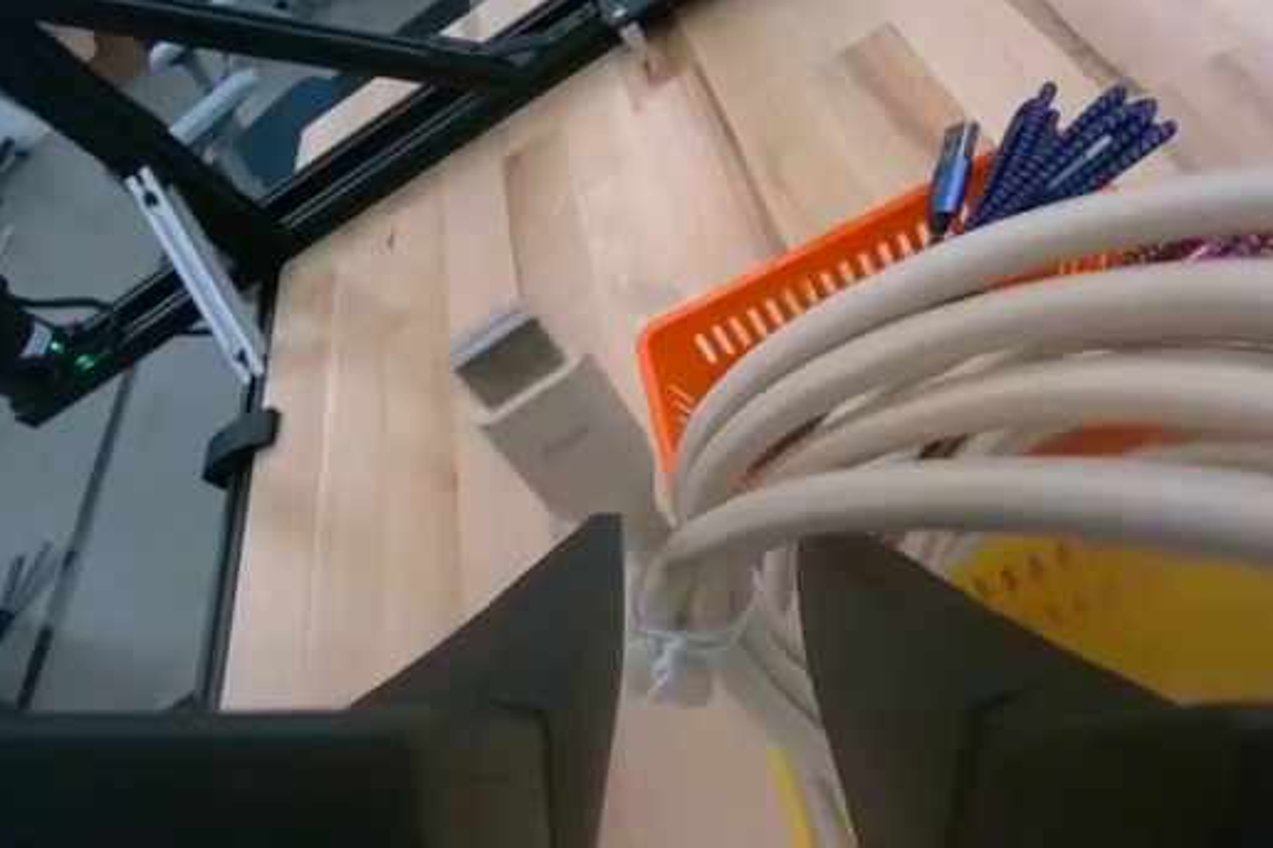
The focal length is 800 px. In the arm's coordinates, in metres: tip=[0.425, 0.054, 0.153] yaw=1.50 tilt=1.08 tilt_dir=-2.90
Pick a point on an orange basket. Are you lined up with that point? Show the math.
Orange basket: at (693, 342)
Where the gripper would land if lowered straight down: (718, 545)
Offset right in the image ≈ -0.050 m
Offset up in the image ≈ 0.137 m
Image right, in the arm's axes = (cos(yaw), sin(yaw)) = (cos(1.50), sin(1.50)) = (0.071, 0.997)
Image up, in the arm's axes = (-sin(yaw), cos(yaw)) = (-0.997, 0.071)
Move = offset right * image right + offset up * image up = -0.050 * (0.071, 0.997) + 0.137 * (-0.997, 0.071) = (-0.140, -0.040) m
Target = tip + move = (0.425, 0.054) + (-0.140, -0.040) = (0.285, 0.014) m
Distance to move = sqrt((-0.140)^2 + (-0.040)^2) = 0.146 m
Lined up (within 0.02 m)? 0.146 >= 0.02, so no
